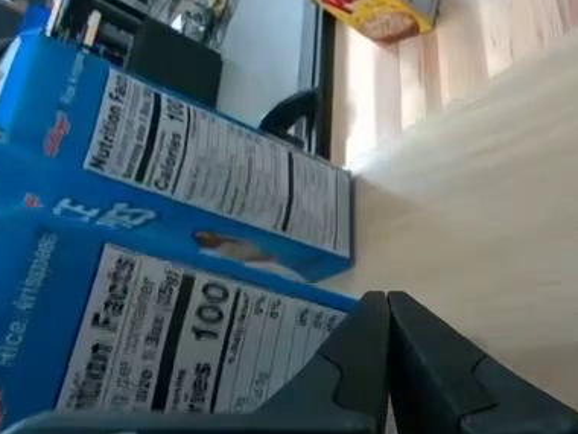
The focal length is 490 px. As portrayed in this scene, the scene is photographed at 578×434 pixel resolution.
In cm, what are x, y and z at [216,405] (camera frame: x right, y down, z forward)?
(-1.8, 4.8, 12.7)

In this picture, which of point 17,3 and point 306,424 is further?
point 17,3

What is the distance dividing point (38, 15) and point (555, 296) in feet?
14.733

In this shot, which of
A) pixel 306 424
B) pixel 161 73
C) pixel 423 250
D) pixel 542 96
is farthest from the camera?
pixel 161 73

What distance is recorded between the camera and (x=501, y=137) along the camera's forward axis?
5.52 inches

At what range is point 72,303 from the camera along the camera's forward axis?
4.55 inches

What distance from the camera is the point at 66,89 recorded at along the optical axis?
13.7 cm

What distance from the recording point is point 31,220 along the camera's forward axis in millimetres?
116

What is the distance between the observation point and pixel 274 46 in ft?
10.219

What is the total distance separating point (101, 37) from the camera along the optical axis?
374.6 cm

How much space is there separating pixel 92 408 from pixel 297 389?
0.228 ft

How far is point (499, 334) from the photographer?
122 millimetres

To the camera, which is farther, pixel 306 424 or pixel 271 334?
pixel 271 334

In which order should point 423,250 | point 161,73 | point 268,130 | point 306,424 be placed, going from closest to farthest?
1. point 306,424
2. point 423,250
3. point 268,130
4. point 161,73

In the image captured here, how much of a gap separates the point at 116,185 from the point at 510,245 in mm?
109

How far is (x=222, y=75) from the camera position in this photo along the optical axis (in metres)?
3.749

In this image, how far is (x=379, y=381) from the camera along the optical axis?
65 millimetres

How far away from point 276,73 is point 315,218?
2.911m

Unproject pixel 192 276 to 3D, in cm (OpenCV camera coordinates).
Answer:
(-2.5, 1.6, 13.5)

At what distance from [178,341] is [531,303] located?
89mm

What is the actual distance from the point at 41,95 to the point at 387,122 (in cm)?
34.0

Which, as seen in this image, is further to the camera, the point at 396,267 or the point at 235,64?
the point at 235,64

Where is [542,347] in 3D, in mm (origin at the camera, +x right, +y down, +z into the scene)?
(61, 31, 111)
